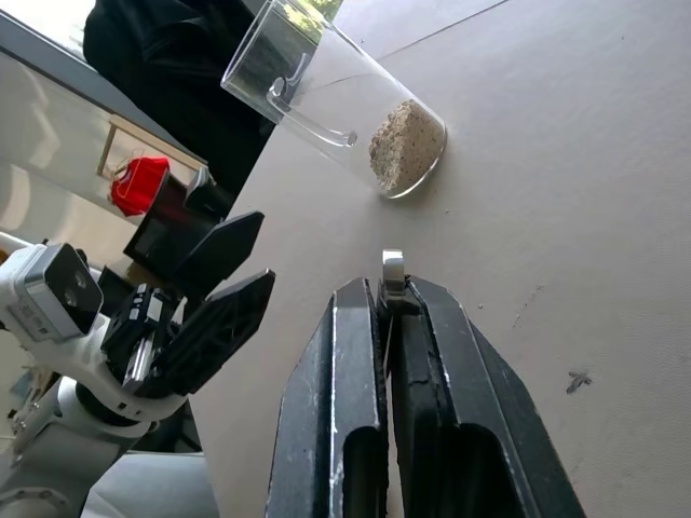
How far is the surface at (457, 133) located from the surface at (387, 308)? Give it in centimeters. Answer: Measured in 3D, the distance from the surface at (457, 133) to the surface at (387, 308) is 23.0 centimeters.
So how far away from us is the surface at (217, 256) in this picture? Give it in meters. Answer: The surface at (217, 256) sits 0.256 meters from the camera.
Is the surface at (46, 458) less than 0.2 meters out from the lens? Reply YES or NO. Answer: NO.
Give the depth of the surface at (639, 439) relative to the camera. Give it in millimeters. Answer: The distance between the lens and the surface at (639, 439) is 130 millimeters.
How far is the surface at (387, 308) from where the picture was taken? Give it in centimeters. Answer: The surface at (387, 308) appears at a camera distance of 8.1 centimeters.
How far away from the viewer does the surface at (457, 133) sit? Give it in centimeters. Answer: The distance from the camera to the surface at (457, 133) is 28.0 centimeters.
